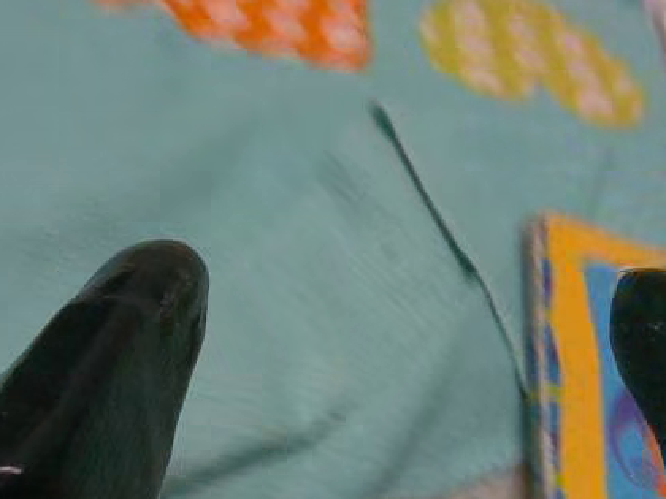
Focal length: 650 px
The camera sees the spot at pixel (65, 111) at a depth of 23.0 cm.
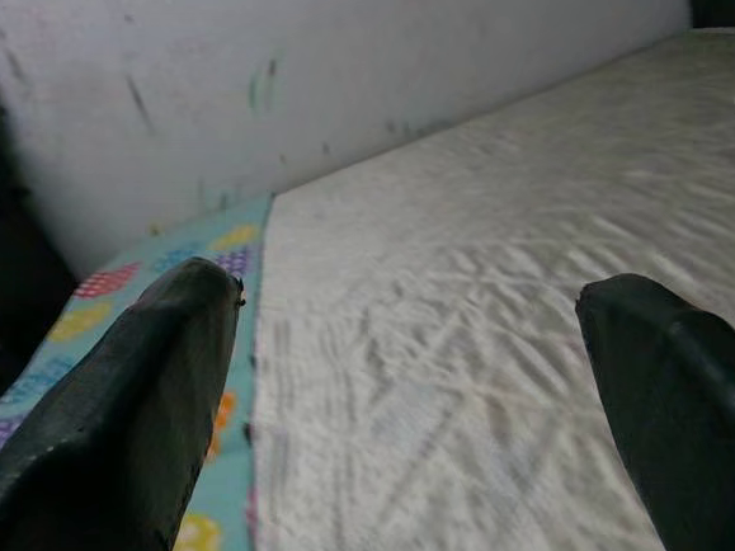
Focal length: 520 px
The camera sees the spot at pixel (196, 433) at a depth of 8.1 cm.
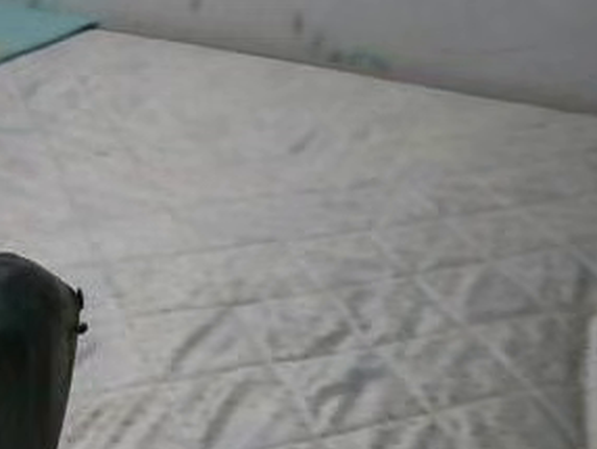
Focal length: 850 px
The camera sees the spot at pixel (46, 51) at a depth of 137.0 cm.
